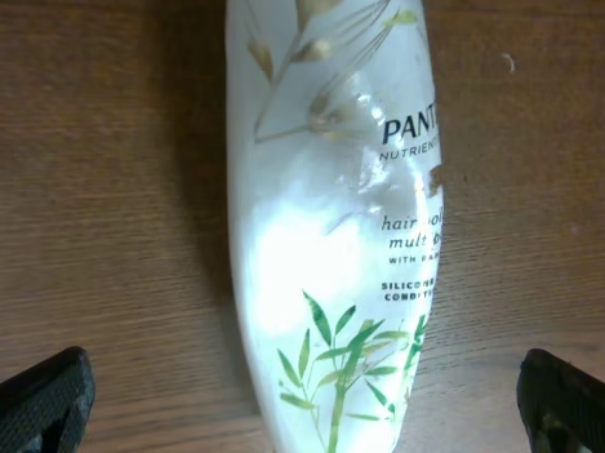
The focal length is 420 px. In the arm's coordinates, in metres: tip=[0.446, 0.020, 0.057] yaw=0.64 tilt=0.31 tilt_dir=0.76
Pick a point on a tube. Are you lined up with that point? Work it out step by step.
Tube: pixel (336, 194)
Spot straight below the gripper: (270, 306)
Gap right in the picture ≈ 0.017 m
Gap up in the picture ≈ 0.033 m
Picture right, in the arm's axes = (cos(yaw), sin(yaw)) = (cos(0.64), sin(0.64)) = (0.802, 0.597)
Picture up, in the arm's axes = (-sin(yaw), cos(yaw)) = (-0.597, 0.802)
Move = gap right × picture right + gap up × picture up = 0.017 × (0.802, 0.597) + 0.033 × (-0.597, 0.802) = (-0.006, 0.037) m
Target = tip + move = (0.446, 0.020) + (-0.006, 0.037) = (0.440, 0.057) m
Length of the move = √((-0.006)² + 0.037²) = 0.037 m
Lined up (within 0.02 m)? 0.037 ≥ 0.02, so no
